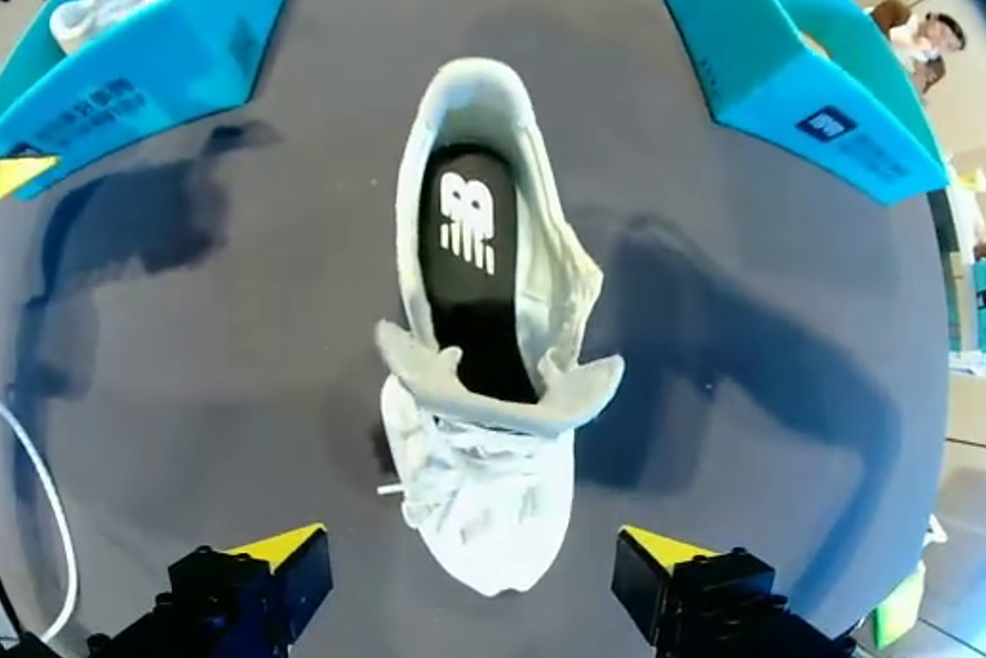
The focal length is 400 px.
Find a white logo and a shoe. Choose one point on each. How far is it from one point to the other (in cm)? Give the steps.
White logo: pixel (466, 195), depth: about 21.0 cm
Shoe: pixel (498, 327), depth: about 22.5 cm
Gap across the image: about 7.7 cm
Depth gap = 22.5 - 21.0 = 1.5 cm
Distance = sqrt(gap across the image^2 + depth gap^2) = sqrt(7.7^2 + 1.5^2) = 7.8 cm
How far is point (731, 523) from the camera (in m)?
0.284
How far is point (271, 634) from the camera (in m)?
0.066
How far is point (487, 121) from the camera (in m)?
0.172
